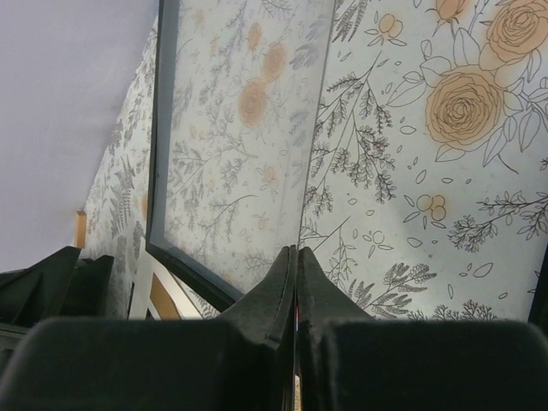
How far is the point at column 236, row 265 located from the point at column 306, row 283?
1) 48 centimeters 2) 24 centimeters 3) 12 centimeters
2)

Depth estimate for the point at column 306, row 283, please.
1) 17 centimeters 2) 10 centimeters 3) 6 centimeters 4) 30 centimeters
2)

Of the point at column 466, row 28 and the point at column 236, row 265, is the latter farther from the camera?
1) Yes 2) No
1)

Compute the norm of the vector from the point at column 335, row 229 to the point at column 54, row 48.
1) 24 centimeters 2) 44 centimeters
2)

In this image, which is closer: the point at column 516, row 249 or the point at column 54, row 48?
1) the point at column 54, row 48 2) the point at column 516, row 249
2)

